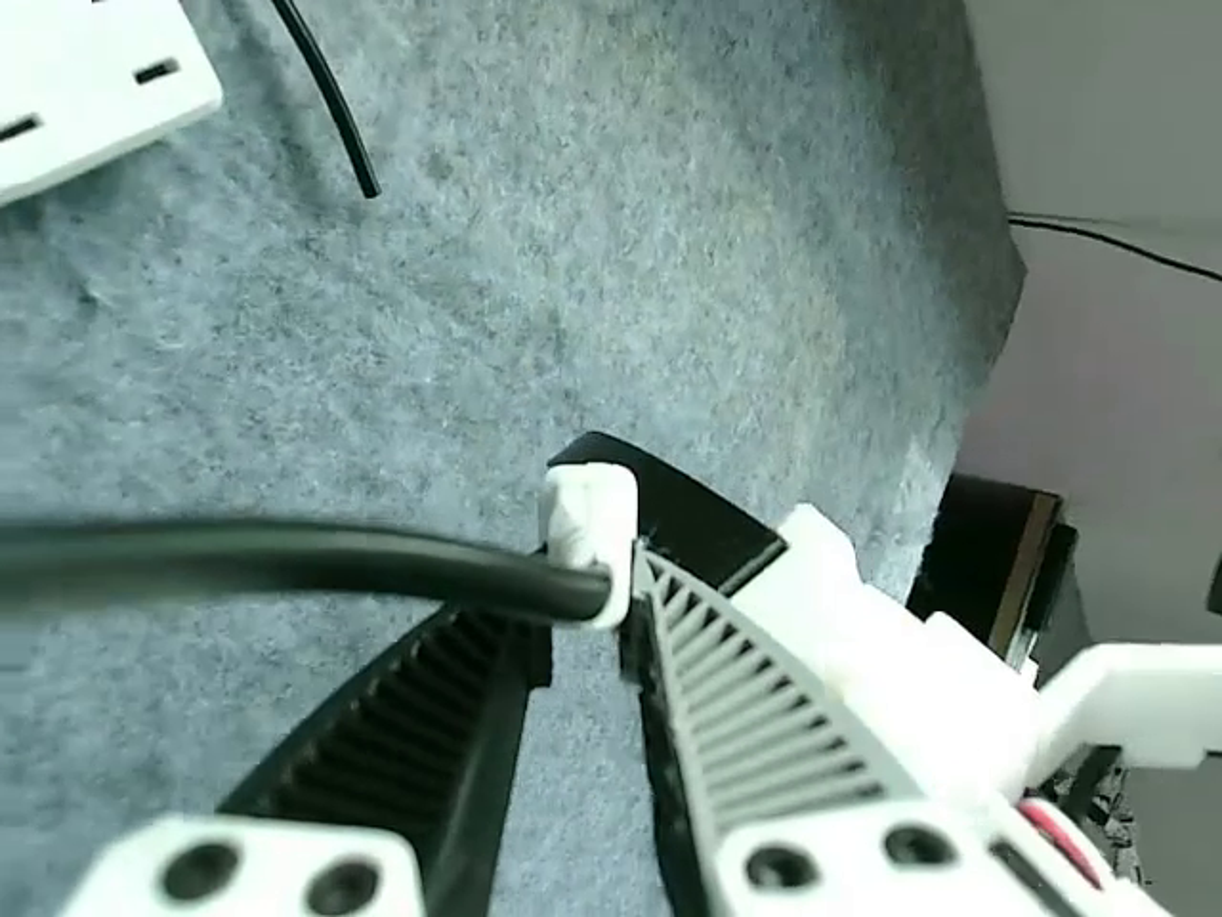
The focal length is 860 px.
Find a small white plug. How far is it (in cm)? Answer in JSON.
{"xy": [589, 512], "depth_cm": 11.5}
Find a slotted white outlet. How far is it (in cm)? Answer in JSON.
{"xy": [77, 85], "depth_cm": 12.5}
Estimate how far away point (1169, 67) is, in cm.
42.6
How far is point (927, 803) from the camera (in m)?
0.080
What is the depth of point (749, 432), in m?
0.380
